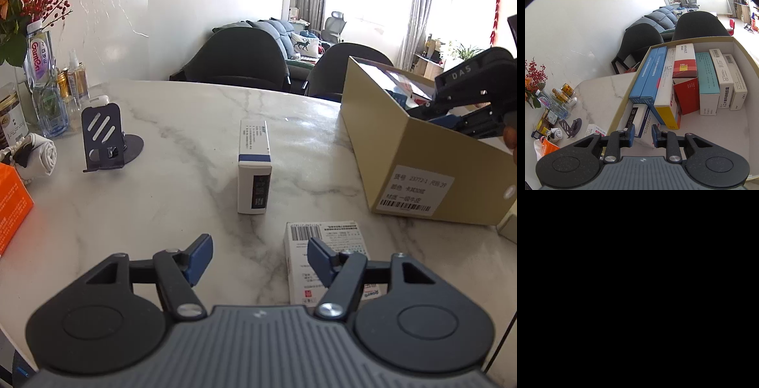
**What depth does the camera see pixel <692, 47> at? No need to be exact. Reply in plain English.**
Pixel <692, 47> sits 21 centimeters from the camera.

**Pixel <683, 50> from the tan cardboard box @ <620, 110>, distance? No need to be exact. Reply in plain English.**
The actual distance between pixel <683, 50> and the tan cardboard box @ <620, 110> is close to 19 centimeters.

**What distance separates the tan cardboard box @ <620, 110> from the camera? No need to be exact. Reply in plain English.**
Along the camera's viewing axis, the tan cardboard box @ <620, 110> is 18 centimeters out.

**Report the depth value at pixel <641, 153>. No need to be exact. Reply in plain English.**
Pixel <641, 153> is at a depth of 23 centimeters.

